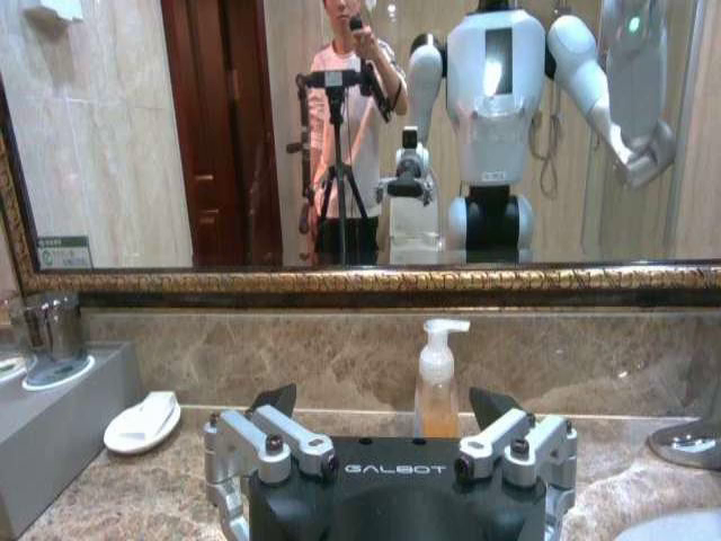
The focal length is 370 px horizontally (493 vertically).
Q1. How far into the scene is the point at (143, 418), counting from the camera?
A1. Estimated at 571 millimeters.

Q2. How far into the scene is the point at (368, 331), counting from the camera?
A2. Estimated at 577 millimeters.

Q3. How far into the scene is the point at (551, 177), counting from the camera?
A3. Estimated at 2781 millimeters.

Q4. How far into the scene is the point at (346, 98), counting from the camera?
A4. Estimated at 1737 millimeters.

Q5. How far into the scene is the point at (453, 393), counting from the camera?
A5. Estimated at 465 millimeters.

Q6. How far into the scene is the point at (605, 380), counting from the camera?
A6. Estimated at 552 millimeters.

